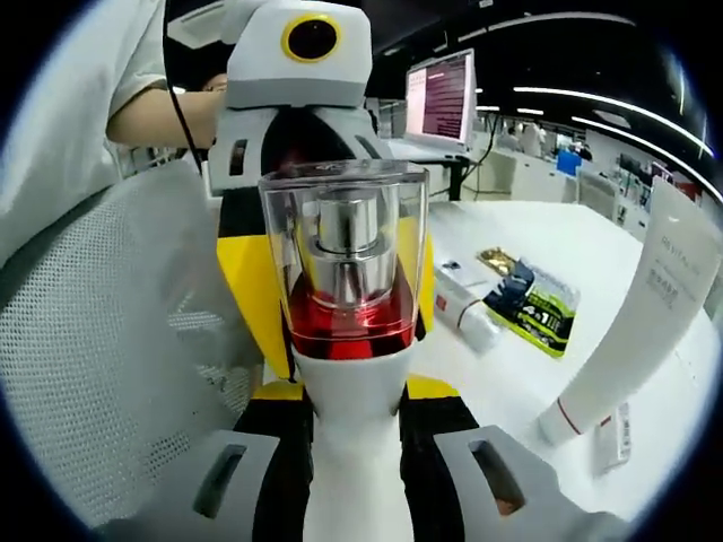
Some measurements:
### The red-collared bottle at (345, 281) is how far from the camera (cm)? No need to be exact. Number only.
6

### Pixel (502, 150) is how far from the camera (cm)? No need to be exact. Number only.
271

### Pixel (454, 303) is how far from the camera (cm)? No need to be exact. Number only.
22

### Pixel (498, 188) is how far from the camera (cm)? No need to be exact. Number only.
318

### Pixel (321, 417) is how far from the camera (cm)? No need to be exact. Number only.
8

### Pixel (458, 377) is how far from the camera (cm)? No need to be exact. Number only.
18

